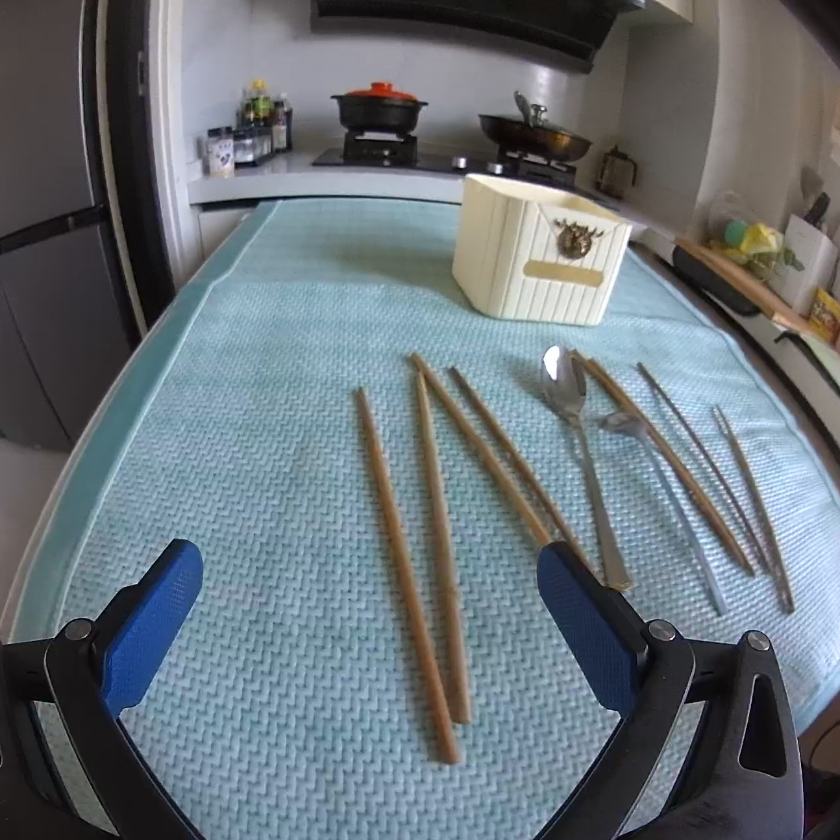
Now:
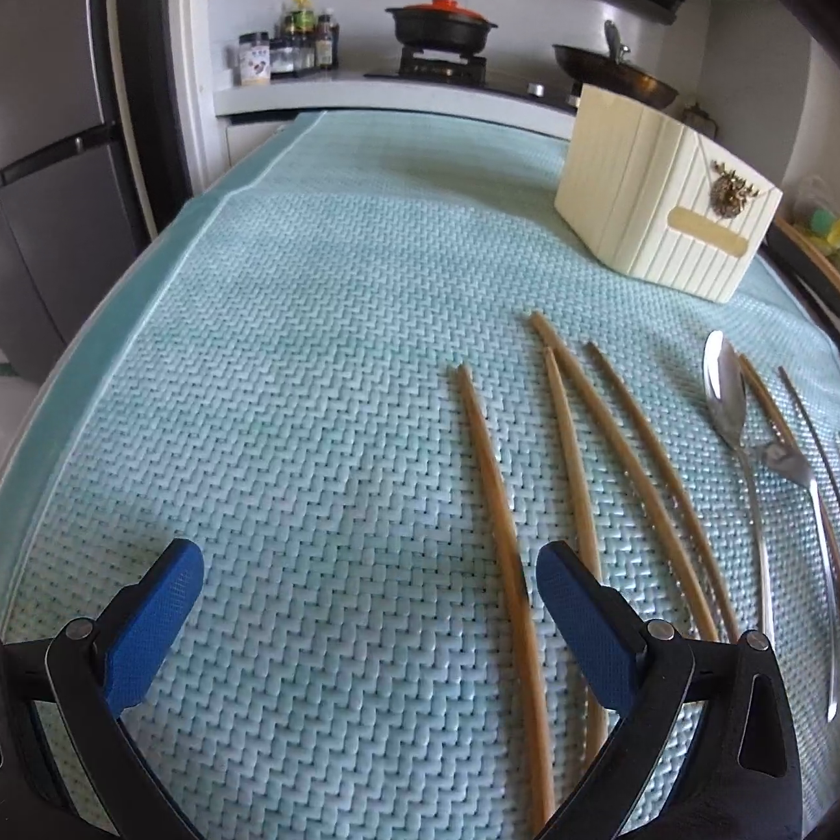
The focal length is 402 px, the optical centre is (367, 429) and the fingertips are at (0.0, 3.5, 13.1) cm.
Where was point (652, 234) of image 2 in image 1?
[513, 284]
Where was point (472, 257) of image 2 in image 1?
[379, 321]
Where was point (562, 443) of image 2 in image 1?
[424, 437]
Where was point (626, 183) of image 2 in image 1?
[489, 250]
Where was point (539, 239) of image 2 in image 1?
[432, 302]
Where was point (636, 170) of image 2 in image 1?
[495, 239]
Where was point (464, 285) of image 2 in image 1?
[370, 340]
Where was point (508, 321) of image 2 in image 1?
[396, 360]
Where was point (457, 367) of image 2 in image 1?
[358, 389]
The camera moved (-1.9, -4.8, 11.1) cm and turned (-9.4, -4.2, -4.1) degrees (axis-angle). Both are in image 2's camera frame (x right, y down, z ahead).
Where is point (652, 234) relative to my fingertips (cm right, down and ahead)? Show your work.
In image 1: (513, 284)
Lens distortion: too large to triangulate
Depth ≈ 19.5 cm
Right of the camera ≈ 19.1 cm
Down from the camera ≈ -13.2 cm
Offset = (right, down, depth) - fingertips = (19.1, -13.2, 19.5) - (0.0, 3.5, 13.1) = (19.1, -16.7, 6.4) cm
Between the fingers? no
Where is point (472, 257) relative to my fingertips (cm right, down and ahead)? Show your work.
In image 1: (379, 321)
Lens distortion: too large to triangulate
Depth ≈ 22.3 cm
Right of the camera ≈ 6.4 cm
Down from the camera ≈ -10.5 cm
Offset = (right, down, depth) - fingertips = (6.4, -10.5, 22.3) - (0.0, 3.5, 13.1) = (6.4, -14.0, 9.2) cm
Between the fingers? no
